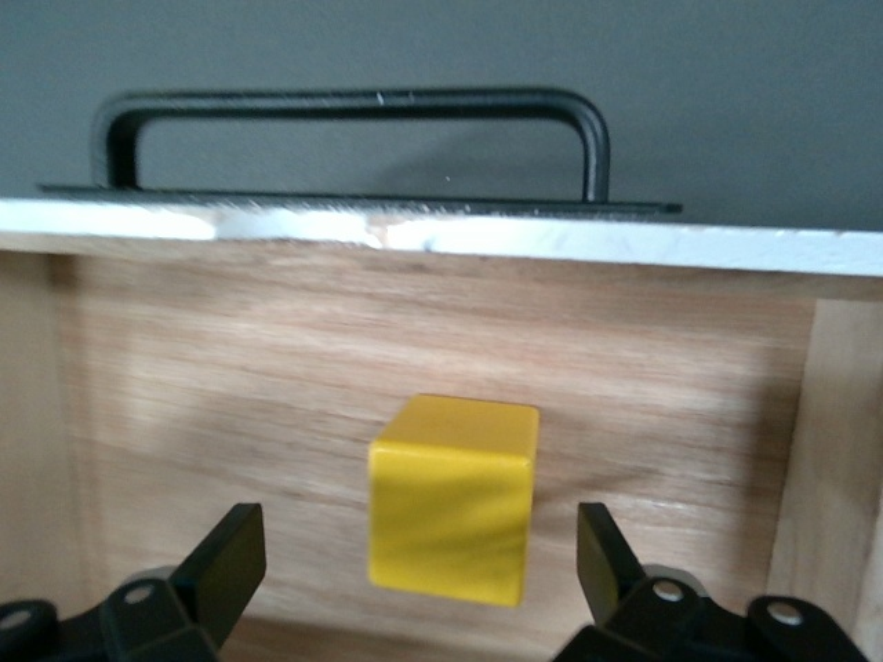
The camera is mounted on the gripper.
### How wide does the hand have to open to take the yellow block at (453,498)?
approximately 4.7 centimeters

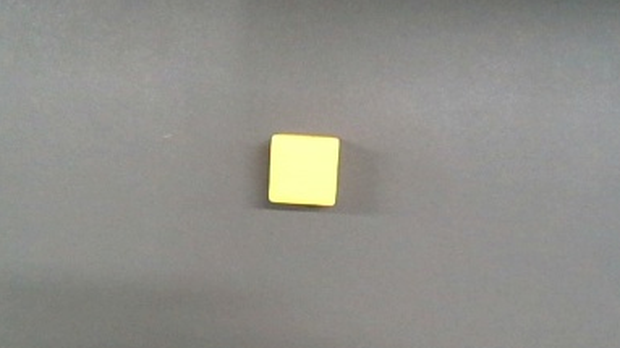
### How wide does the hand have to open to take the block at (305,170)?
approximately 5.5 centimeters

